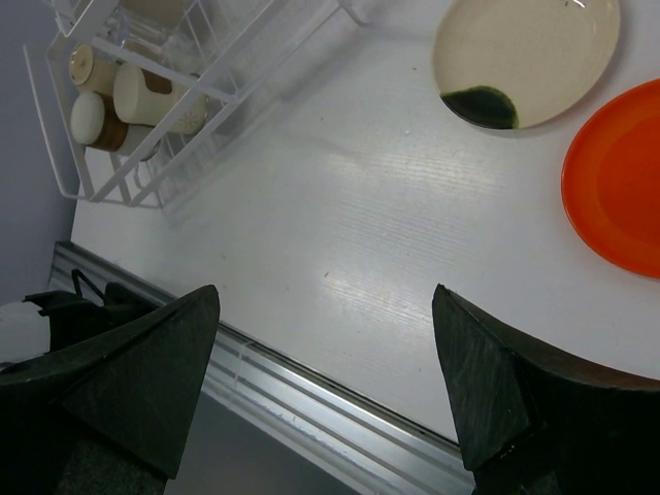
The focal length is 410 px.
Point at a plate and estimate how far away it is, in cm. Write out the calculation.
Location: (517, 61)
Edge pixels: (433, 64), (606, 64)
Size in the image = 606 − 433 = 173 px
Actual size ≈ 14.7 cm
Depth = focal length × actual size ÷ size in the image = 410 × 14.7 ÷ 173 = 34.8 cm
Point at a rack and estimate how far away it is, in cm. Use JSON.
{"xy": [213, 30], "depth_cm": 56.3}
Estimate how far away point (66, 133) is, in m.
0.548
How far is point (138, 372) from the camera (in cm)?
9.1
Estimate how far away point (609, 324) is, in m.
0.325
